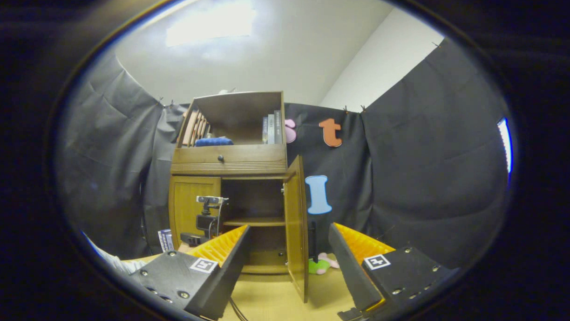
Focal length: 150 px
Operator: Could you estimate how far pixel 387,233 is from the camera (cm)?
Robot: 77.8
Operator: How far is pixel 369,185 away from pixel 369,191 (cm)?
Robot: 5.2
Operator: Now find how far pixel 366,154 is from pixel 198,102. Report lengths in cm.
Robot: 138.4
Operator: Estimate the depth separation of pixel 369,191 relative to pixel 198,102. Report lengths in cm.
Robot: 19.7
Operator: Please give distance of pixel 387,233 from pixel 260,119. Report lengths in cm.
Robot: 137.0
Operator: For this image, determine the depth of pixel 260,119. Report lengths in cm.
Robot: 106.6
